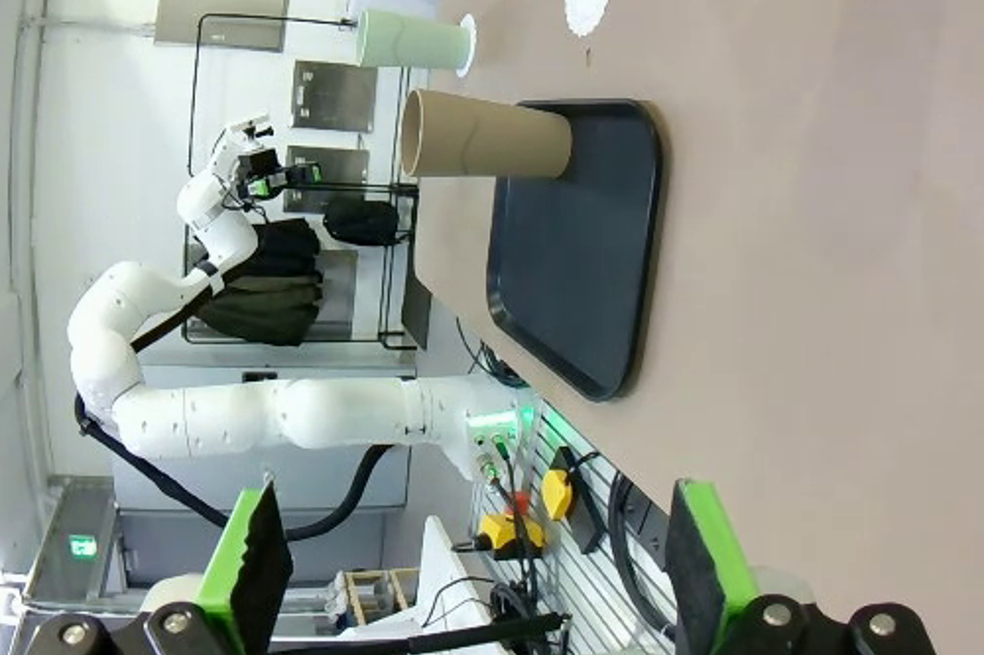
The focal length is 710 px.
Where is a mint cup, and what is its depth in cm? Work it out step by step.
Pixel: (390, 38)
Opposite edges: (413, 66), (415, 18)
Size in pixels = sqrt((415 - 413)^2 + (66 - 18)^2) = 48 px
Actual size ≈ 6.9 cm
Distance from the camera = focal length * actual size / size in pixels = 710 * 6.9 / 48 = 102.1 cm
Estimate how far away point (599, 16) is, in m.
0.64
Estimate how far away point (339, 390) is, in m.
1.05
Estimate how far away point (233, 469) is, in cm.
433.8
